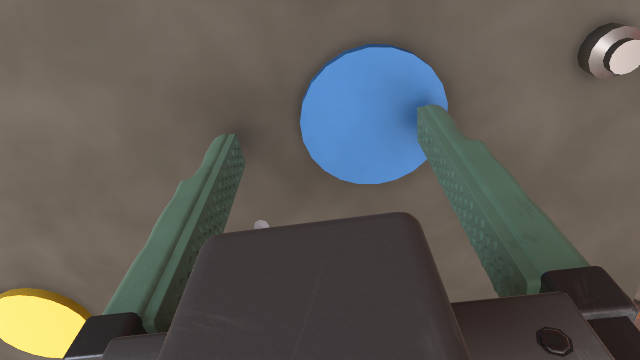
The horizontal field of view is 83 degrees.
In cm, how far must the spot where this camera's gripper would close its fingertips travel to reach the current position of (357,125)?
1.7

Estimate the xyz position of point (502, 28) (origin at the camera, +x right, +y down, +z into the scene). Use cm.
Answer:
(7.9, -6.5, 15.7)

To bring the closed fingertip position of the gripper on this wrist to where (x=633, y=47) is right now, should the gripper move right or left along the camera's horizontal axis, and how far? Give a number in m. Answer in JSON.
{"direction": "right", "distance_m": 0.123}

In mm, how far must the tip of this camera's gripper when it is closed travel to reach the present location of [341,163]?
23

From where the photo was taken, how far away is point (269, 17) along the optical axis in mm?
154

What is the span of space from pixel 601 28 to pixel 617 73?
2.1 cm

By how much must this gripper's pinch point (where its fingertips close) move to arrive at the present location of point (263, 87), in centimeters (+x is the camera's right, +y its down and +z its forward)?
(-3.0, -2.3, 0.3)

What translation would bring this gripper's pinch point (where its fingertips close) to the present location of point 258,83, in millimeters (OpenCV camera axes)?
(-32, -25, 1)

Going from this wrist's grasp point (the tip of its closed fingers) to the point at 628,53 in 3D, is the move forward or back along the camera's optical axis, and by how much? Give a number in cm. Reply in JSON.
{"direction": "back", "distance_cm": 1.9}

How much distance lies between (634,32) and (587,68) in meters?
0.02

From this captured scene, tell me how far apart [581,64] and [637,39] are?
20 millimetres

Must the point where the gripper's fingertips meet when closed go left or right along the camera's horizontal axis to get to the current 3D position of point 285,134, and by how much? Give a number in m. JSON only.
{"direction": "left", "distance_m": 0.021}

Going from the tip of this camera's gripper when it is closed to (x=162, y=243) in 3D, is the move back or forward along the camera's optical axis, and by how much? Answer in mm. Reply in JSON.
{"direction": "back", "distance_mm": 63}

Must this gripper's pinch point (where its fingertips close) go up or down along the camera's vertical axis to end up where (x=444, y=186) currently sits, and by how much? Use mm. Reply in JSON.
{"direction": "down", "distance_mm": 22}

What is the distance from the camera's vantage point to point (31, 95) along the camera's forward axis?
0.561ft

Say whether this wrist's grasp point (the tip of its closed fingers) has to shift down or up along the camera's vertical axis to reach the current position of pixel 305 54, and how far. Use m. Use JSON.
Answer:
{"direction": "up", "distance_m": 0.036}

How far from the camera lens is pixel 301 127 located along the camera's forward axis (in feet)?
0.57

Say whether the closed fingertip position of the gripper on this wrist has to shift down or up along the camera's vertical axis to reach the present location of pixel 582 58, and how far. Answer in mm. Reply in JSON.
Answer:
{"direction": "up", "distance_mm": 34}

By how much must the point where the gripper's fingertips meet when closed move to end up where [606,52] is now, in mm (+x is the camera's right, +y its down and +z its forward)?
(116, -33, -16)

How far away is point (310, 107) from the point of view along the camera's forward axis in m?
0.17
